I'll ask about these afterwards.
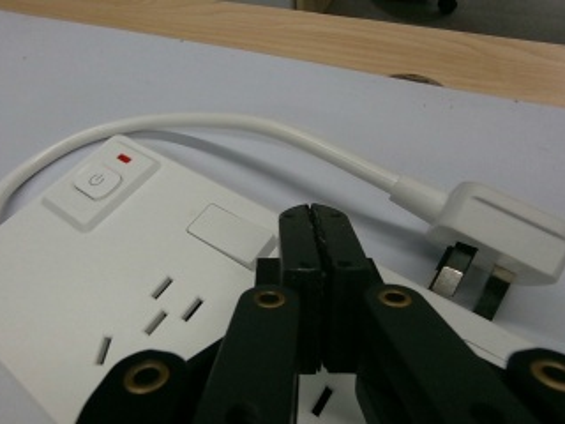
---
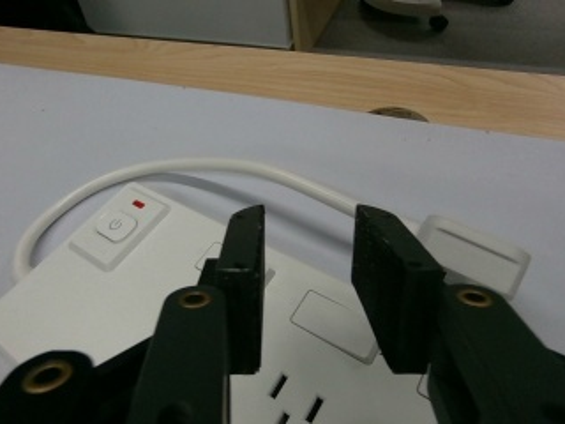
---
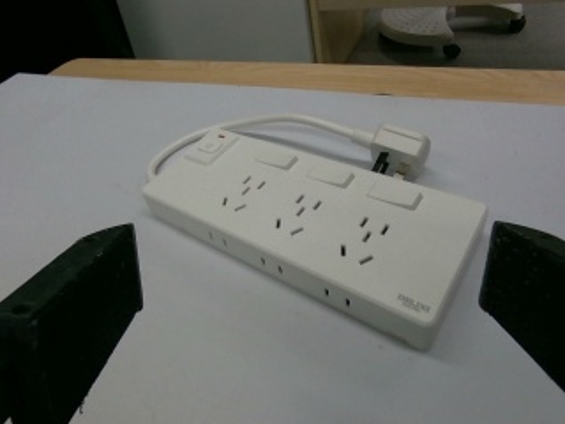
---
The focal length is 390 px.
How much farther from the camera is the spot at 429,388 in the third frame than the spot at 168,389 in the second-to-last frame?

0.13m

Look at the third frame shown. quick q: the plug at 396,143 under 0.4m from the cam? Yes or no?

Yes

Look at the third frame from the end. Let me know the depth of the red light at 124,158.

0.15m

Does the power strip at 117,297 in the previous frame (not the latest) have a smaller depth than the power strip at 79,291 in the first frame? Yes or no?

No

